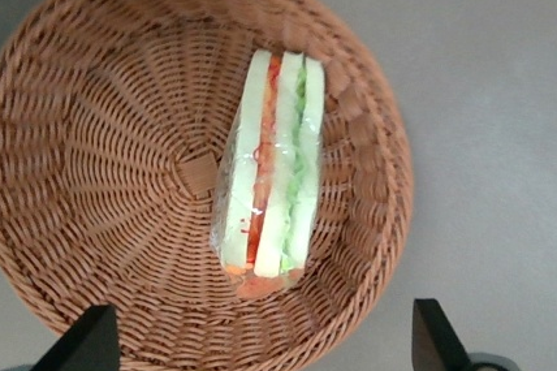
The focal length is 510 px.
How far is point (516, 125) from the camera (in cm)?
36.5
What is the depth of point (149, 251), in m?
0.379
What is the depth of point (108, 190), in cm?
37.4
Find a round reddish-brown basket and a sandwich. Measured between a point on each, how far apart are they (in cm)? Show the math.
Round reddish-brown basket: pixel (82, 147), depth ≈ 37.0 cm
Sandwich: pixel (270, 167), depth ≈ 27.8 cm
Offset in the image plane ≈ 15.0 cm
Depth offset = 37.0 - 27.8 = 9.2 cm
Total distance = sqrt(offset in the image plane^2 + depth offset^2) = sqrt(15.0^2 + 9.2^2) = 17.6 cm
